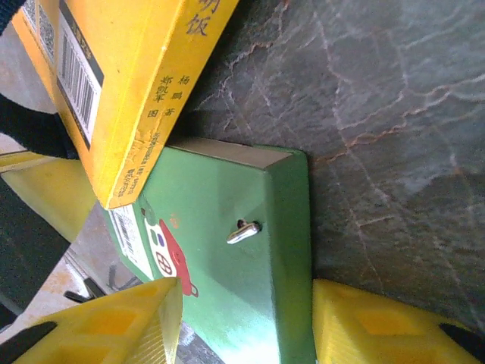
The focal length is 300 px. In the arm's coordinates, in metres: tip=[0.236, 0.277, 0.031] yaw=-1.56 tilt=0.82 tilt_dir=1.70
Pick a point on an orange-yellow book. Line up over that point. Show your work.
Orange-yellow book: at (114, 84)
Spot straight below the gripper: (246, 291)
Error right in the picture ~ -0.038 m
Error up in the picture ~ 0.059 m
Picture right, in the arm's axes = (cos(yaw), sin(yaw)) = (cos(-1.56), sin(-1.56)) = (0.011, -1.000)
Picture up, in the arm's axes = (-sin(yaw), cos(yaw)) = (1.000, 0.011)
Move = error right * picture right + error up * picture up = -0.038 * (0.011, -1.000) + 0.059 * (1.000, 0.011) = (0.059, 0.039) m
New position = tip + move = (0.236, 0.277) + (0.059, 0.039) = (0.295, 0.316) m
Distance to move = sqrt(0.059**2 + 0.039**2) = 0.071 m
Already lined up (within 0.02 m)? 0.071 >= 0.02, so no
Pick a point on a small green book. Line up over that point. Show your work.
Small green book: at (242, 251)
Spot straight below the gripper: (246, 291)
Error right in the picture ~ 0.001 m
Error up in the picture ~ 0.020 m
Picture right, in the arm's axes = (cos(yaw), sin(yaw)) = (cos(-1.56), sin(-1.56)) = (0.011, -1.000)
Picture up, in the arm's axes = (-sin(yaw), cos(yaw)) = (1.000, 0.011)
Move = error right * picture right + error up * picture up = 0.001 * (0.011, -1.000) + 0.020 * (1.000, 0.011) = (0.020, -0.001) m
New position = tip + move = (0.236, 0.277) + (0.020, -0.001) = (0.256, 0.276) m
Distance to move = sqrt(0.020**2 + (-0.001)**2) = 0.02002 m
Already lined up (within 0.02 m)? 0.02002 >= 0.02, so no
